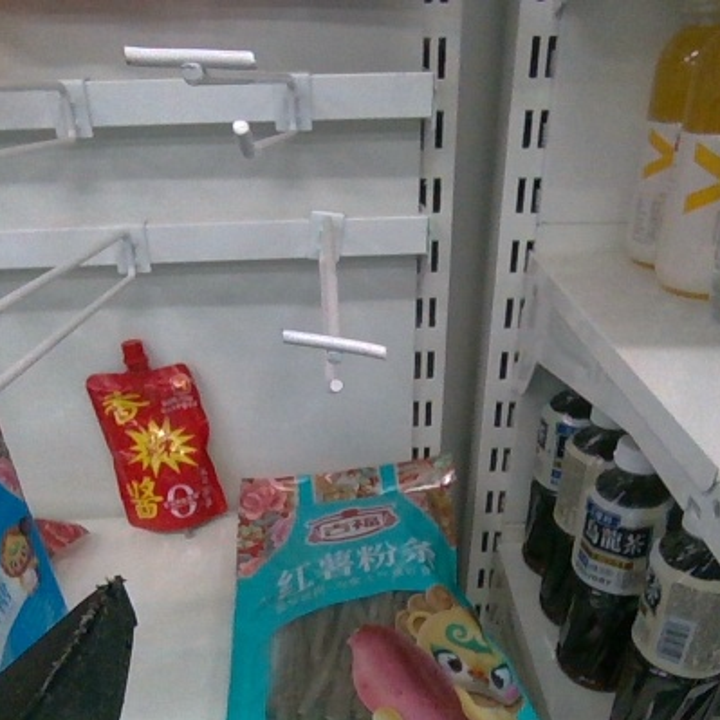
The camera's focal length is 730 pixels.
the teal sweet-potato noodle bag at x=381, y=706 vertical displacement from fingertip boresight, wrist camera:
down by 28.2 centimeters
